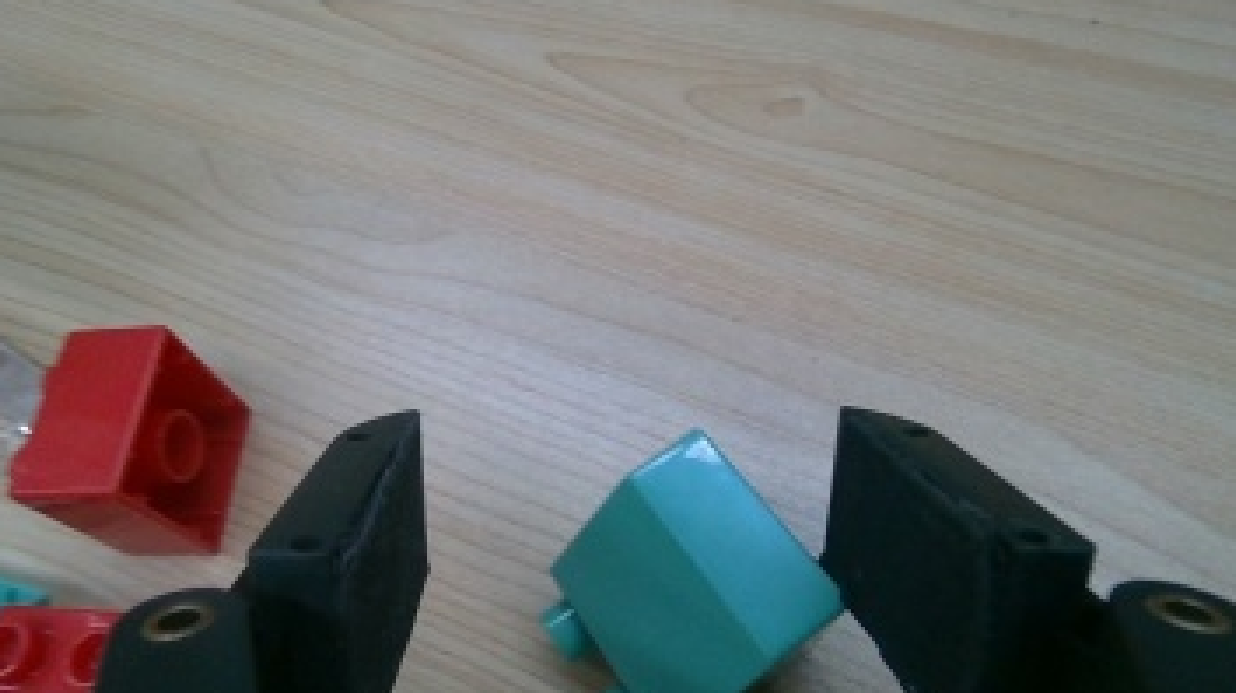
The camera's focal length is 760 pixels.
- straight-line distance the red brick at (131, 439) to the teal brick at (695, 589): 9 cm.
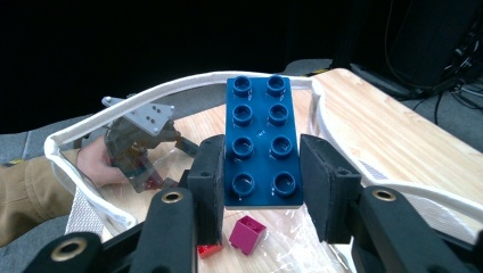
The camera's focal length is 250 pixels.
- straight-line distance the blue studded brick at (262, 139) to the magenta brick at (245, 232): 20 cm.
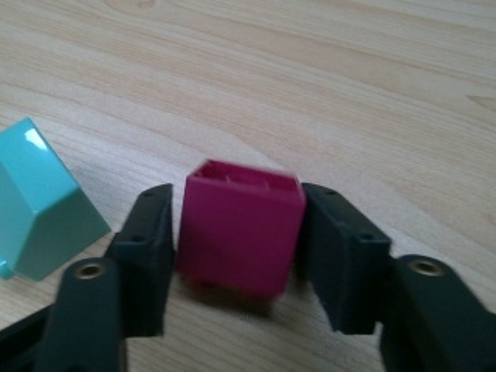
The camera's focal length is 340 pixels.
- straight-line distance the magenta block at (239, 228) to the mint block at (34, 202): 5 cm.
